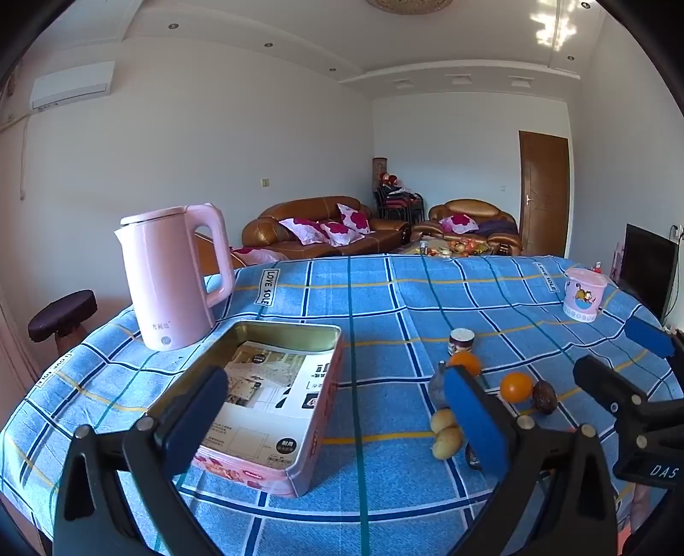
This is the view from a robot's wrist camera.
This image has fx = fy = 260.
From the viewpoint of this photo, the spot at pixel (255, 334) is 0.35 metres away.
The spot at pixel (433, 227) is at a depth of 3.26 metres.
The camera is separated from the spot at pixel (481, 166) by 3.35 metres.
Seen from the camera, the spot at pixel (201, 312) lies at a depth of 0.39 metres.
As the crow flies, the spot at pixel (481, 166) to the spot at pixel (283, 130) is 3.04 metres.
